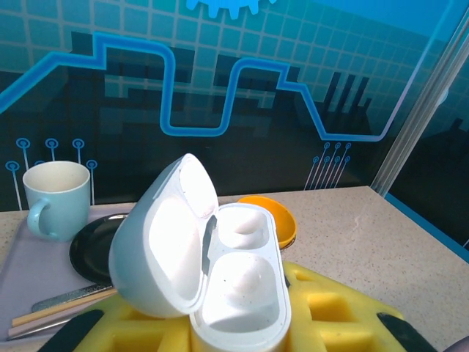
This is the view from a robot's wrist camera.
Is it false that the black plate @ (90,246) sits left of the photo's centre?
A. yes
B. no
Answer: B
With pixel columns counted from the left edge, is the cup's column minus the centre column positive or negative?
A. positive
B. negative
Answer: B
